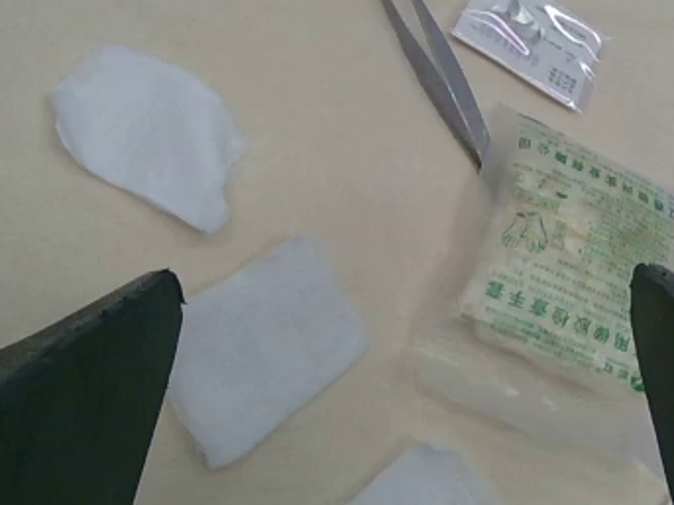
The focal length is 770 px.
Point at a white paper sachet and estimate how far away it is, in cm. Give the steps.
Position in the image: (268, 338)
Opposite edges: (173, 403), (345, 297)
Span in pixels = √((345 - 173)² + (403 - 297)²) = 202 px
Actual span ≈ 6.3 cm
Depth = focal length × actual span / span in pixels = 770 × 6.3 / 202 = 24.0 cm
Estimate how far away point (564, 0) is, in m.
0.36
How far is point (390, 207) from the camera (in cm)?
28.2
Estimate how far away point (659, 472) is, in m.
0.28
